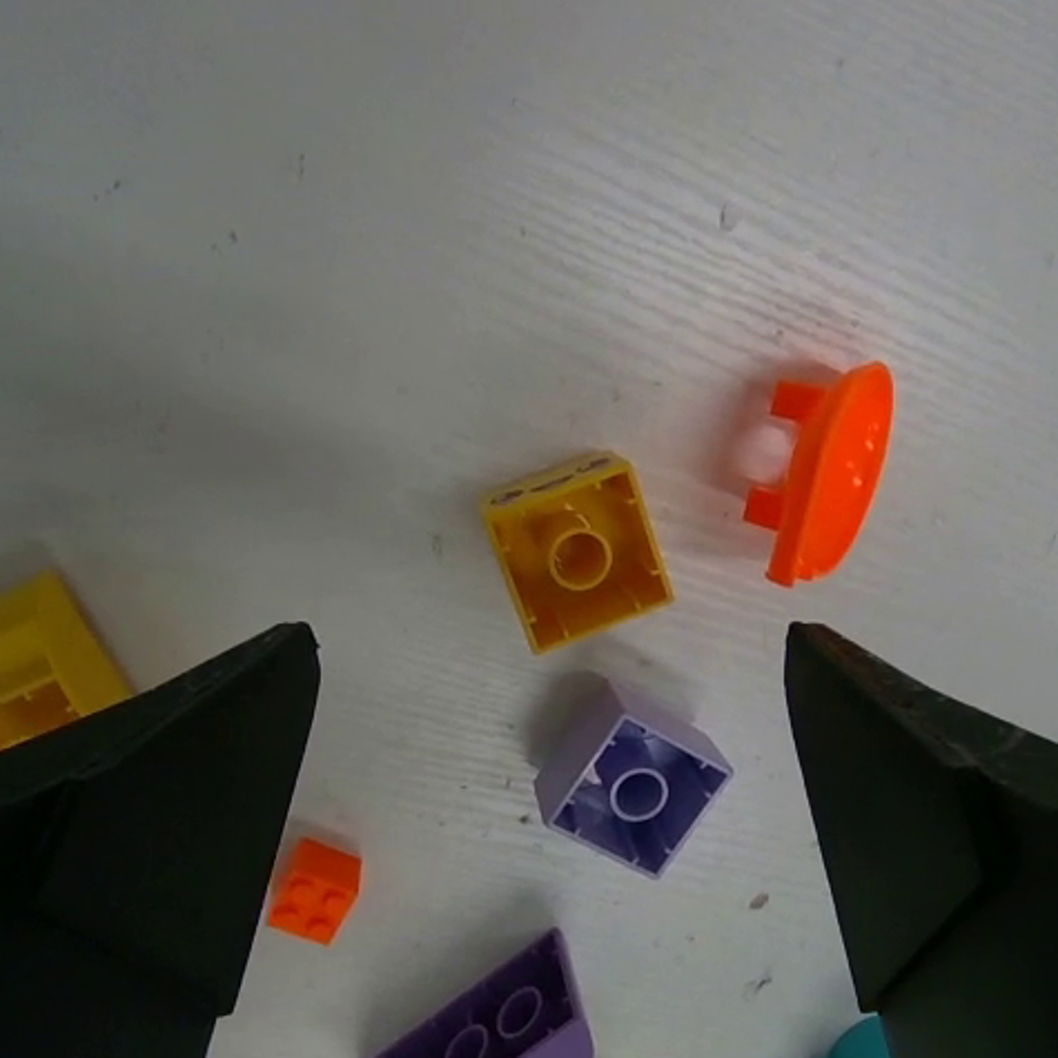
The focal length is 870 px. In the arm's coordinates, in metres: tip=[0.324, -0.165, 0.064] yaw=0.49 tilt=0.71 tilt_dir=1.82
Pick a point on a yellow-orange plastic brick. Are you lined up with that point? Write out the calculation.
Yellow-orange plastic brick: at (569, 529)
Going straight down, the gripper lands at: (519, 595)
Offset right in the image ≈ 0.010 m
Offset up in the image ≈ 0.014 m
Image right, in the arm's axes = (cos(yaw), sin(yaw)) = (cos(0.49), sin(0.49)) = (0.882, 0.471)
Image up, in the arm's axes = (-sin(yaw), cos(yaw)) = (-0.471, 0.882)
Move = offset right * image right + offset up * image up = 0.010 * (0.882, 0.471) + 0.014 * (-0.471, 0.882) = (0.002, 0.017) m
Target = tip + move = (0.324, -0.165) + (0.002, 0.017) = (0.326, -0.148) m
Distance to move = sqrt(0.002^2 + 0.017^2) = 0.017 m
Lined up (within 0.02 m)? 0.017 < 0.02, so yes
